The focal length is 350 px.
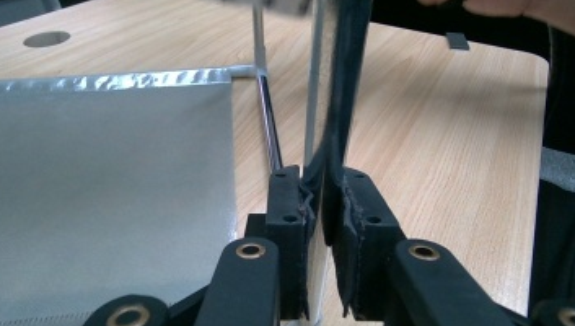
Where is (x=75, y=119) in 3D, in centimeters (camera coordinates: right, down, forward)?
(-17.5, -3.6, 29.0)

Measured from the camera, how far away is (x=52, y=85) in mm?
334

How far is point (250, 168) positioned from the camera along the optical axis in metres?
0.246

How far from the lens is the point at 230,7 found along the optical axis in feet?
1.685

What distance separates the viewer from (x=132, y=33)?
0.435 metres

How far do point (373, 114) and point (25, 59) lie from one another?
0.368 metres

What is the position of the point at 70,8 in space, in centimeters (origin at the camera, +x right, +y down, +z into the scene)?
(-30.9, -21.9, 50.4)

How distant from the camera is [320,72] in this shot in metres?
0.077

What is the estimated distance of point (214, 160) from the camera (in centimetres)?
25.3

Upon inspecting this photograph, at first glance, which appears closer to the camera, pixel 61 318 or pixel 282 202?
pixel 282 202

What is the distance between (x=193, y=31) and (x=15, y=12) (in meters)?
1.443

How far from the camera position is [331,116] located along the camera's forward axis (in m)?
0.081

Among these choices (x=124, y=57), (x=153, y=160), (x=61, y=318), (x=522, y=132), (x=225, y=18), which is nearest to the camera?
(x=61, y=318)

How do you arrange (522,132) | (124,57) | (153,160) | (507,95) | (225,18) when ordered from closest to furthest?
(153,160), (522,132), (507,95), (124,57), (225,18)

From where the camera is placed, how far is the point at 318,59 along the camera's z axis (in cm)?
7.5

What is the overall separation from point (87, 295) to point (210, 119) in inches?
6.40

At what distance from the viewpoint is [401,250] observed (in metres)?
0.073

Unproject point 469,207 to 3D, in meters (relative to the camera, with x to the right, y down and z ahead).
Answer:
(0.114, 0.028, 0.221)

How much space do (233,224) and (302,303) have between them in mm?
130

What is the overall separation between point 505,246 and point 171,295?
184 mm

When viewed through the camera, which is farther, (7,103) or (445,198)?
(7,103)

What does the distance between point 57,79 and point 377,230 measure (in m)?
0.371

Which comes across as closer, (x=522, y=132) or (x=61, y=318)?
(x=61, y=318)
